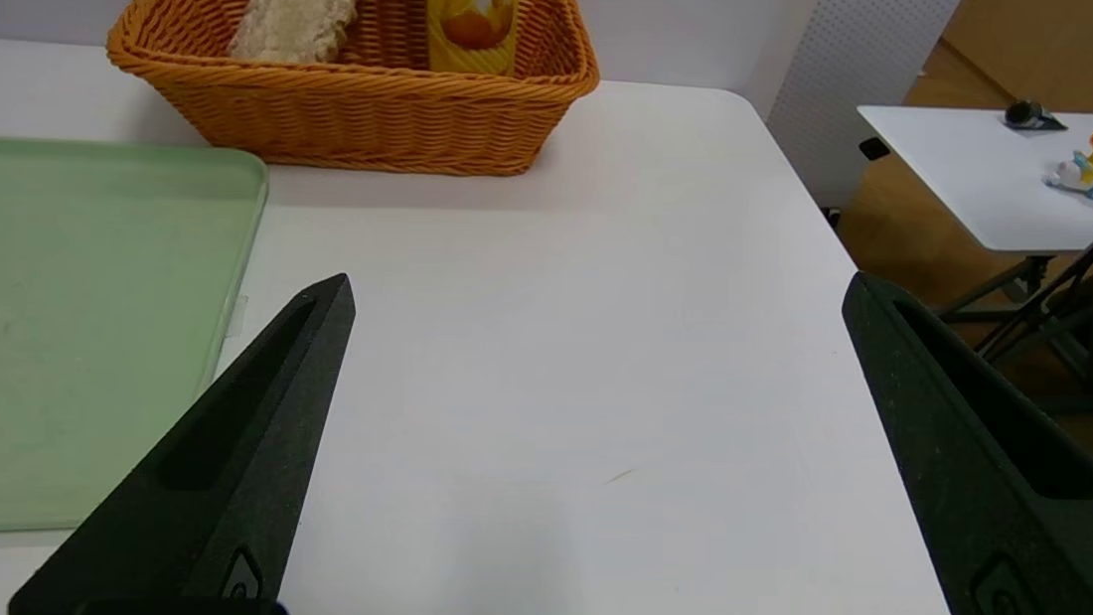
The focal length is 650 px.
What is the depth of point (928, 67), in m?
2.81
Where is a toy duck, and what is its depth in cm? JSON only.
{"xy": [1080, 175], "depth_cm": 107.1}
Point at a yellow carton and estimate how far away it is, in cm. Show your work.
Location: (484, 18)
Opposite edges: (427, 17), (517, 17)
Size in pixels = 517 - 427 = 90 px
True size ~ 6.0 cm
Depth = focal length * true size / size in pixels = 650 * 6.0 / 90 = 43.3 cm
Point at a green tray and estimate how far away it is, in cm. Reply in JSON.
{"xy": [78, 239], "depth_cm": 37.2}
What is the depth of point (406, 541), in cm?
27.6
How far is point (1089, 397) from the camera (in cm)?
143.8
